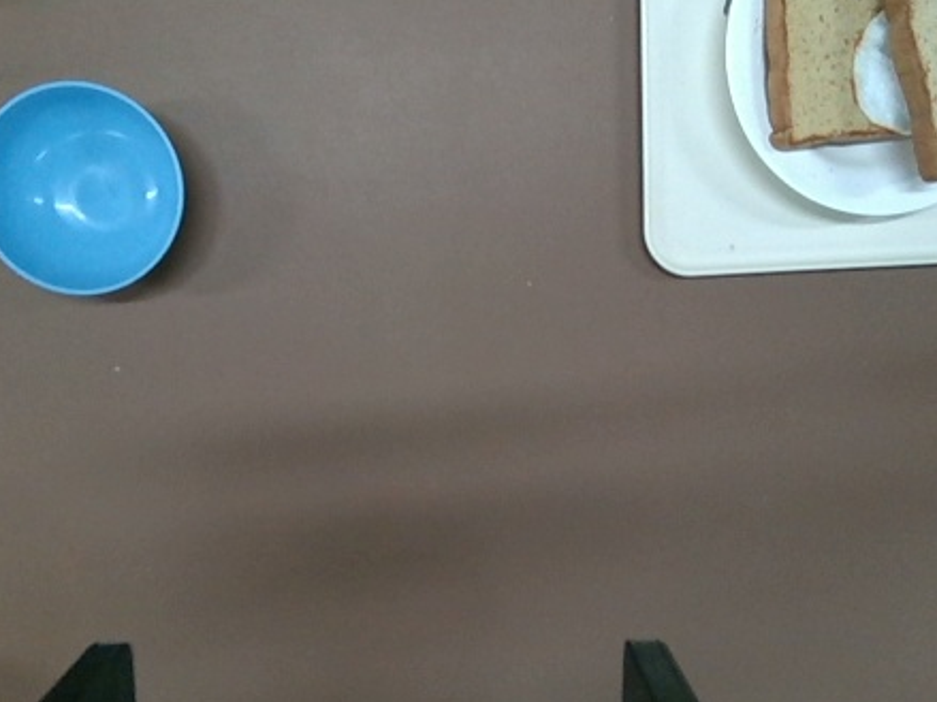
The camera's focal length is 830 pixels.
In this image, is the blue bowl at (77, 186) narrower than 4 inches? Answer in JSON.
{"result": false}
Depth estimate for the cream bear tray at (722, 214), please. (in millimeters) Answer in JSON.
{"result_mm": 592}
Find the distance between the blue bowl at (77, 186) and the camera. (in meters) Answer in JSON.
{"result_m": 0.561}
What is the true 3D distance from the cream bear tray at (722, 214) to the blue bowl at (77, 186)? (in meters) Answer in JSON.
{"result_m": 0.451}
